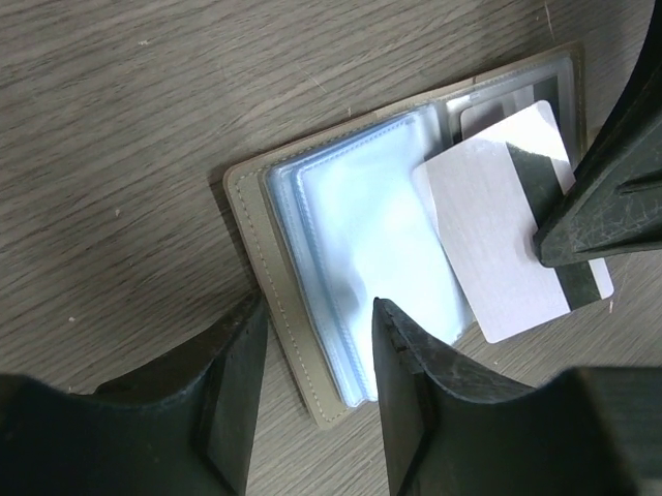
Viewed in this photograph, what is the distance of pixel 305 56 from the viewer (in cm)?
13.9

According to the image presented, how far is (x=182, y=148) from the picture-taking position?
12.7cm

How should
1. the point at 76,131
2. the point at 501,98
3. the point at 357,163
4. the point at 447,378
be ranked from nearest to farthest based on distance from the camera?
the point at 447,378 → the point at 76,131 → the point at 357,163 → the point at 501,98

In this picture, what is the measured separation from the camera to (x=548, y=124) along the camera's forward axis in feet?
0.542

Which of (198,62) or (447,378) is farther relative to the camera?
(198,62)

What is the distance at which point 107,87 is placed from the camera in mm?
115

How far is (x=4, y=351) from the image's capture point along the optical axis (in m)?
0.116

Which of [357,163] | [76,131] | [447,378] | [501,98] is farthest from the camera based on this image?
[501,98]

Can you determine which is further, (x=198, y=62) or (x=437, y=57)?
(x=437, y=57)

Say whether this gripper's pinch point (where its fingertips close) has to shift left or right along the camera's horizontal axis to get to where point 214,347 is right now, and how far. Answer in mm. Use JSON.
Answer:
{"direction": "left", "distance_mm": 20}

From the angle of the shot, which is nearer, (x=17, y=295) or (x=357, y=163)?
(x=17, y=295)

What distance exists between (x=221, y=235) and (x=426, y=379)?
0.084 m

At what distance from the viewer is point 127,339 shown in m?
0.132

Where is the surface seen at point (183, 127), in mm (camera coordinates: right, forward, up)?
(-42, 126, 34)

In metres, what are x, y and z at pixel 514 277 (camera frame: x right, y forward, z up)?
(0.073, 0.179, -0.012)

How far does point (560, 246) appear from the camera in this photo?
16.7 cm

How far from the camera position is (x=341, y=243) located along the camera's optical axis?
15.3 cm

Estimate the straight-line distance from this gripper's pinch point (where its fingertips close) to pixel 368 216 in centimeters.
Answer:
3.5

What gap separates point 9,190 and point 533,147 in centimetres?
16.7

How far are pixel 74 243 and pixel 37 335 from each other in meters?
0.027

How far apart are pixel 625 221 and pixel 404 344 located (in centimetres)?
11.4

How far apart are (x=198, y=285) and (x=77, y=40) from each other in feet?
0.240

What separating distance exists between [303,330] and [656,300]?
0.860ft

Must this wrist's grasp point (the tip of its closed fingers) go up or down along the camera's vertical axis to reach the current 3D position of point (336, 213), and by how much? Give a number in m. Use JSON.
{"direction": "up", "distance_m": 0.030}

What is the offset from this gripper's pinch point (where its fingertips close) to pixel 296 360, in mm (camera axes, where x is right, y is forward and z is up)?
(-8, 14, -22)

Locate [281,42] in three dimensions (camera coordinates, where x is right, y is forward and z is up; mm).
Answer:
(-15, 134, 62)

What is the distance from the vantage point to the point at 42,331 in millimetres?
120
